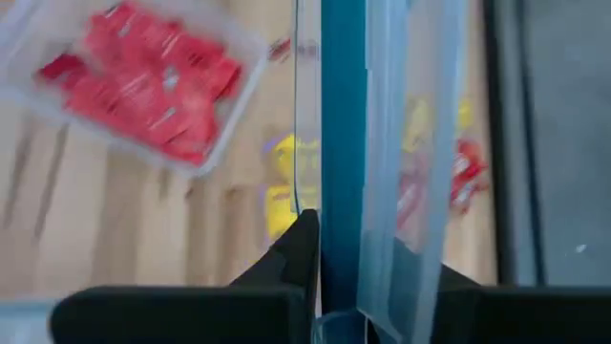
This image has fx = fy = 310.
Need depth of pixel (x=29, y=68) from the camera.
Close to 334 mm.
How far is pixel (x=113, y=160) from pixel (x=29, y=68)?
They're about 137 mm apart.
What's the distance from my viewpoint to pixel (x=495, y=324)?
Roughly 36 mm from the viewpoint.
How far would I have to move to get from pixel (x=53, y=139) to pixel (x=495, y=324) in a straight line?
That's roughly 407 mm.
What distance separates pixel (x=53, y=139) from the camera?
About 321 mm.
